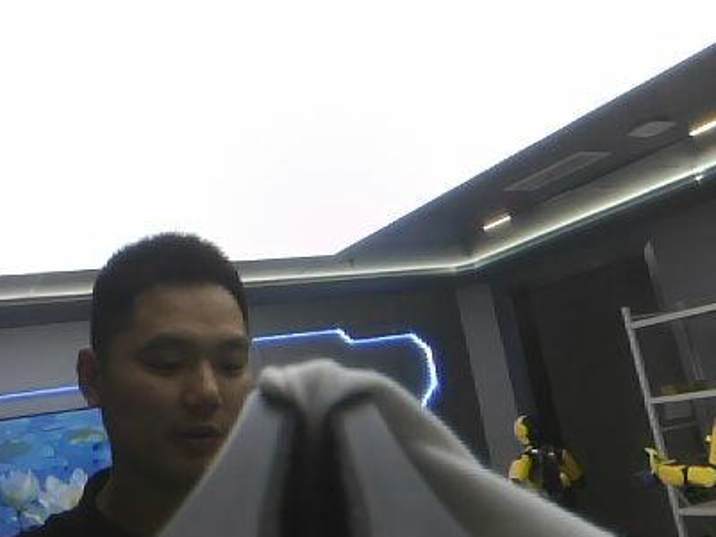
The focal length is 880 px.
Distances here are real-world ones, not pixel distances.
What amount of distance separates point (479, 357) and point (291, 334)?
1.010 meters

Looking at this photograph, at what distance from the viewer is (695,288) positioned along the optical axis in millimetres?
4337

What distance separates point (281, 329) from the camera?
4.332m

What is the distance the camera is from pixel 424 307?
15.204ft

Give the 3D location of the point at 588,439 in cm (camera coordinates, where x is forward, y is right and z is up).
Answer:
(461.9, 115.9, -86.3)

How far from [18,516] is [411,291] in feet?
7.068

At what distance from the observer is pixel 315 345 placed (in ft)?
14.297

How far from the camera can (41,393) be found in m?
4.156

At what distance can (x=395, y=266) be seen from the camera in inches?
180.60

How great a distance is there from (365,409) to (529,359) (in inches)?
189.14

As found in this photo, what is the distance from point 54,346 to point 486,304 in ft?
7.310

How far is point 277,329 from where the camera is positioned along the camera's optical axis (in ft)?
14.190

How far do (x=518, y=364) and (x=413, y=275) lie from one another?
2.447ft

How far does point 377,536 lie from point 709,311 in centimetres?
428.9

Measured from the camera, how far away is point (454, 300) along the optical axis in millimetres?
4714

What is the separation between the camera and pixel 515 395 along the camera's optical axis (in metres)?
4.659

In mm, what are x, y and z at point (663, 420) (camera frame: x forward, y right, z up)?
(4293, 1422, -705)

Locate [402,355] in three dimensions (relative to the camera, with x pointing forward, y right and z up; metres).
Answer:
(4.498, 0.223, -0.440)
